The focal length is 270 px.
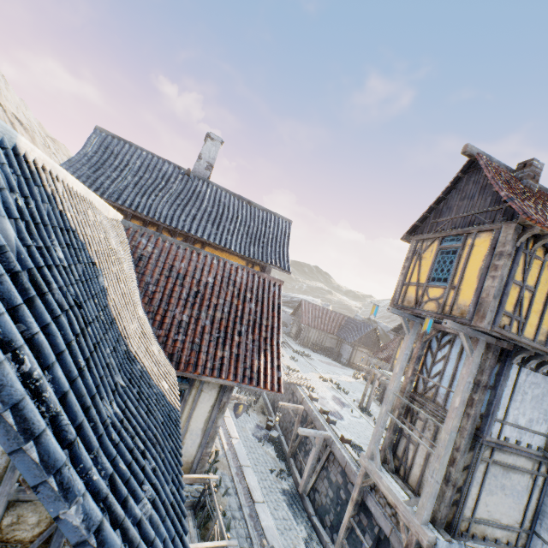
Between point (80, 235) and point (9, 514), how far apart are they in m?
2.59

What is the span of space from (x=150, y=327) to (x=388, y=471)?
10.2 metres

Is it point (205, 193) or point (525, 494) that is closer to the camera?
point (525, 494)

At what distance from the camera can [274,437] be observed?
57.9 feet

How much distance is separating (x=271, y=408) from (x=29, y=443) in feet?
74.3

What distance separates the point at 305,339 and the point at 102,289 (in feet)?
117

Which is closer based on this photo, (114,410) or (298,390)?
(114,410)

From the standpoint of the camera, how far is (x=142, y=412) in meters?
2.99

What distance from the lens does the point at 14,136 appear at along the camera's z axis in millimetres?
2234

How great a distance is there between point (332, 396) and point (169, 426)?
1907 centimetres

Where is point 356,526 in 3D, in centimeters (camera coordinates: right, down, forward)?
(307, 938, 1020)

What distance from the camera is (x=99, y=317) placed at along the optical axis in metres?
3.09

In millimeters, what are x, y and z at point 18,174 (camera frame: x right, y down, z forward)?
(-2008, -784, 2152)

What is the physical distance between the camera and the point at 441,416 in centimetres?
948

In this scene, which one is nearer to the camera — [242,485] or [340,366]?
[242,485]

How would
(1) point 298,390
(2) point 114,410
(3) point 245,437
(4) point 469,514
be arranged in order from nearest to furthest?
(2) point 114,410 → (4) point 469,514 → (3) point 245,437 → (1) point 298,390

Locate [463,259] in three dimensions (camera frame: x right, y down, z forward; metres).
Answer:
(6.00, -0.45, 8.66)

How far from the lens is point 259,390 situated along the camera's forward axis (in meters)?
7.45

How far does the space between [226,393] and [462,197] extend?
33.8 feet

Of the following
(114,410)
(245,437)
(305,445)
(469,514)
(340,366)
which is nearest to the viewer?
(114,410)

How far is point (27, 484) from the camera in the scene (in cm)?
133

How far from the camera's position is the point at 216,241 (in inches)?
467

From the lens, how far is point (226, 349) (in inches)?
294
